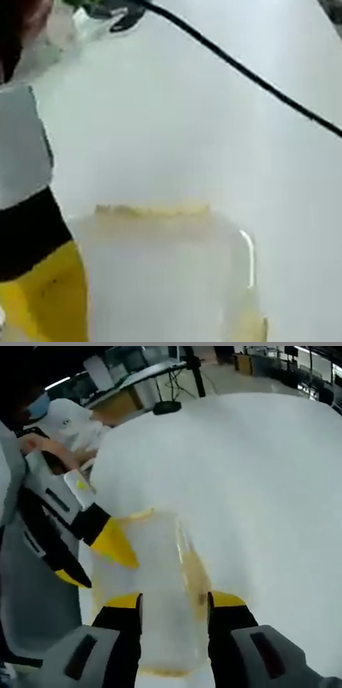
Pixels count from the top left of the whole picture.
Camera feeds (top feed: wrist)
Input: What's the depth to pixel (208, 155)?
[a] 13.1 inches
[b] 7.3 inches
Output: a
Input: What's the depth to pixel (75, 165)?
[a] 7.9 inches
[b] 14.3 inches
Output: b
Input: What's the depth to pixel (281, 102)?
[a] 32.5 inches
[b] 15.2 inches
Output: b
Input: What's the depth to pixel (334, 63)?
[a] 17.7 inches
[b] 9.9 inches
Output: a
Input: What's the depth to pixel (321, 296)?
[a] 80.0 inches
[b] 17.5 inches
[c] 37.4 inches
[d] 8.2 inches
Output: d
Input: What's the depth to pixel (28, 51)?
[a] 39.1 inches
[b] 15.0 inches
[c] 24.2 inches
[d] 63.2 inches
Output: c
